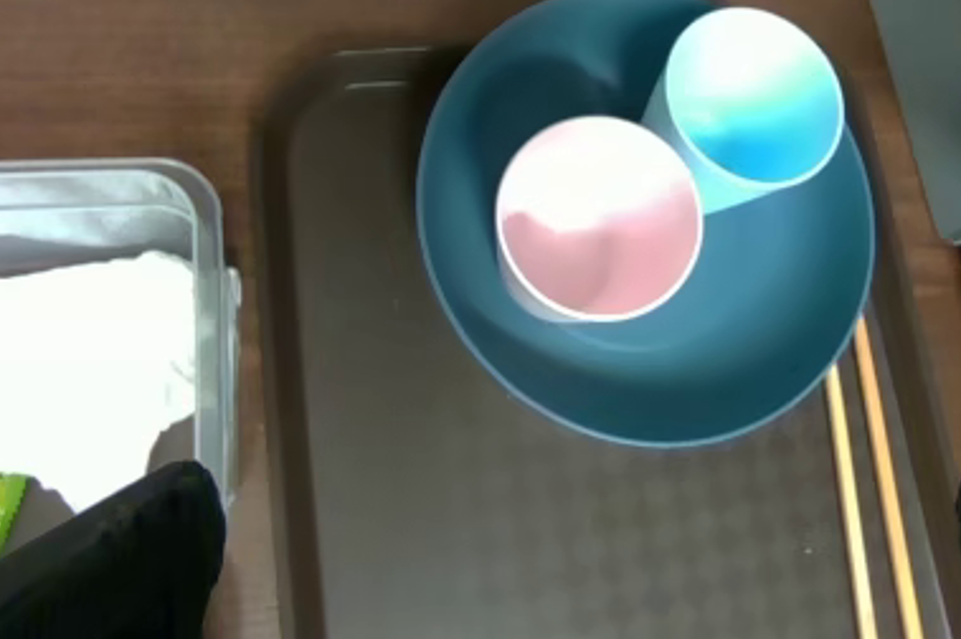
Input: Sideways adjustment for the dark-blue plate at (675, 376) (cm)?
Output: right: 3.7 cm
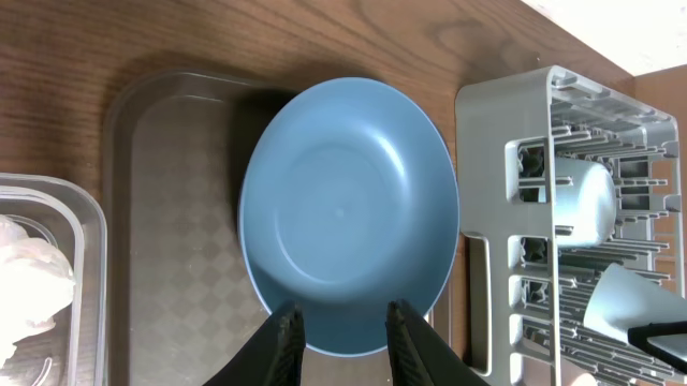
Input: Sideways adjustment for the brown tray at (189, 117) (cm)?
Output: left: 10.3 cm
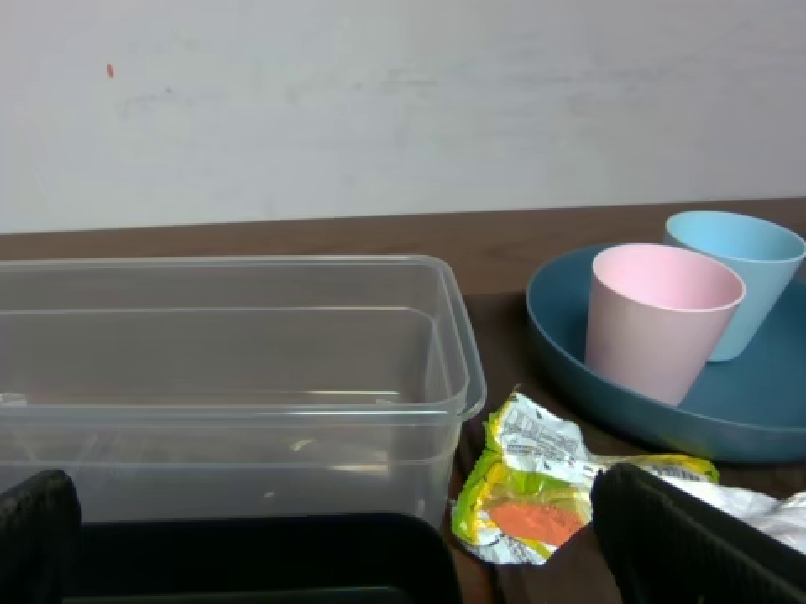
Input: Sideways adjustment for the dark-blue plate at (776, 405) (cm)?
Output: right: 26.6 cm
